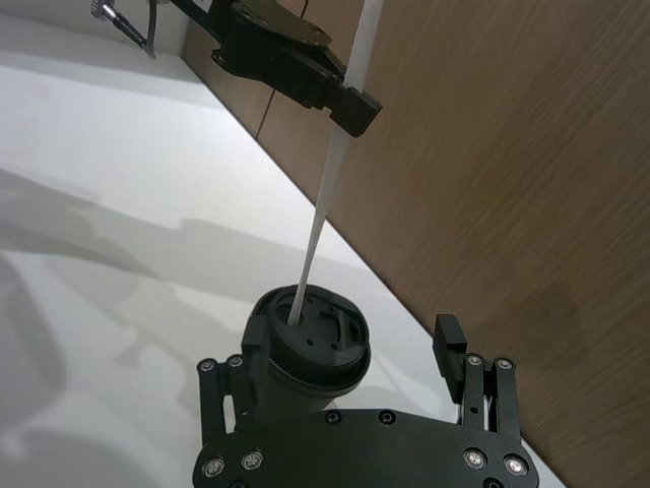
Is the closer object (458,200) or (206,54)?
(458,200)

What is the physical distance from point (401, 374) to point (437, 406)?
0.046 m

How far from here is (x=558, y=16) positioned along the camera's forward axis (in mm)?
364

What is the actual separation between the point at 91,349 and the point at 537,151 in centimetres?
43.0

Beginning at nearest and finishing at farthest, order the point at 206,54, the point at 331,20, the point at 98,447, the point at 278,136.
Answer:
the point at 98,447 < the point at 331,20 < the point at 278,136 < the point at 206,54

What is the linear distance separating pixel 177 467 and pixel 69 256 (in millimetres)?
213

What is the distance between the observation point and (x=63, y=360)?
0.285 meters

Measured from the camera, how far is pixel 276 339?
9.89 inches

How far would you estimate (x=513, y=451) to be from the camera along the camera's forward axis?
108mm

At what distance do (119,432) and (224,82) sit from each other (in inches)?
27.12

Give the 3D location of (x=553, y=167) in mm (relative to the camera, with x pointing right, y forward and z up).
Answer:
(217, 380, 74)

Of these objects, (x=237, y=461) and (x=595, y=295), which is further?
(x=595, y=295)

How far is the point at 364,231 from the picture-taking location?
0.560 metres

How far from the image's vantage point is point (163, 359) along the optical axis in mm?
319

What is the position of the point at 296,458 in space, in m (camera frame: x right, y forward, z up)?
(-0.008, 0.109, -0.059)

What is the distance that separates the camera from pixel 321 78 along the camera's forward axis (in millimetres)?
182

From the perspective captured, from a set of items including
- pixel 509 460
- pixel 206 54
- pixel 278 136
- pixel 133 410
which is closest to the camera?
pixel 509 460

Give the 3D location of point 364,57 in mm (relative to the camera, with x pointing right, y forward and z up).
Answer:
(18, 196, 92)

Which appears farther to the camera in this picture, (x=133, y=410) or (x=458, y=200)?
(x=458, y=200)

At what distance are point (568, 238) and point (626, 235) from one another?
45 mm

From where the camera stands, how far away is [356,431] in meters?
0.115

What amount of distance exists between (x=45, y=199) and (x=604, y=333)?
0.555 meters

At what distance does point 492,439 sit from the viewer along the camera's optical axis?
111mm
